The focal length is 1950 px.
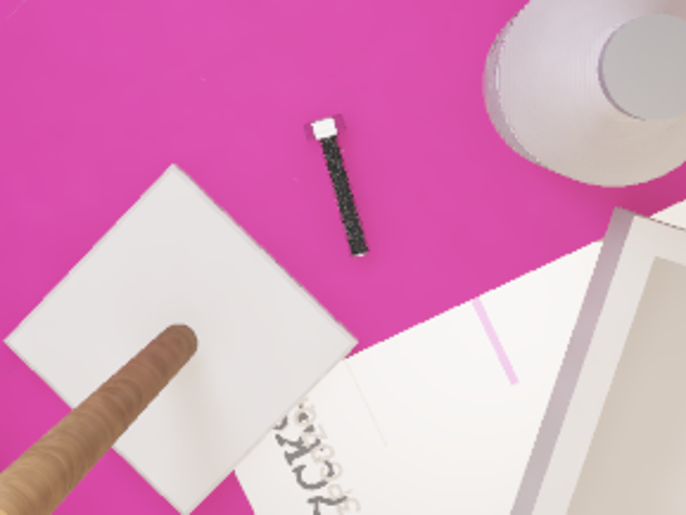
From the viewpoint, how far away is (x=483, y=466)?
2.850 feet

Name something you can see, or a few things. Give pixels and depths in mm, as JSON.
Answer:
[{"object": "bolt", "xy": [340, 179], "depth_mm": 851}, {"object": "bottle", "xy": [589, 77], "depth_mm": 598}]

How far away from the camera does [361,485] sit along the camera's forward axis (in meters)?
0.871

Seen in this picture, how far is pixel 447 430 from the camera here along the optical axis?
868 mm

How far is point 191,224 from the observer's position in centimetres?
85.1
